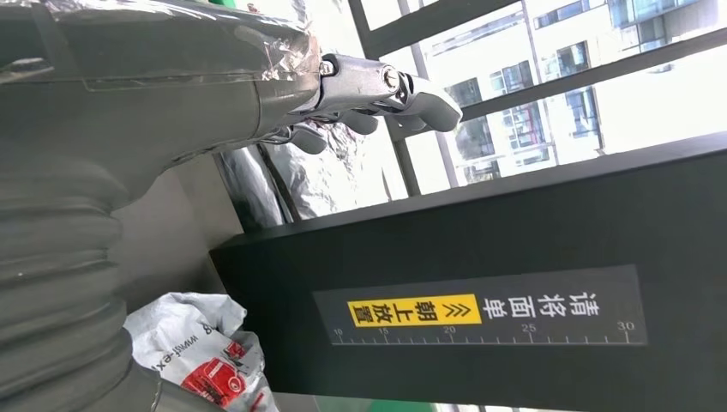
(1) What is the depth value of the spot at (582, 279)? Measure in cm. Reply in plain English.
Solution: The range from the camera to the spot at (582, 279) is 17cm.
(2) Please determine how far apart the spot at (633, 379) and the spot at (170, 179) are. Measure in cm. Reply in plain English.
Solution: Going straight from the spot at (633, 379) to the spot at (170, 179) covers 30cm.
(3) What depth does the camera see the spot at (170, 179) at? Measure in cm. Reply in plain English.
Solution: In camera coordinates, the spot at (170, 179) has a depth of 27cm.
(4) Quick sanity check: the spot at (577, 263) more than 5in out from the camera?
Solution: Yes.
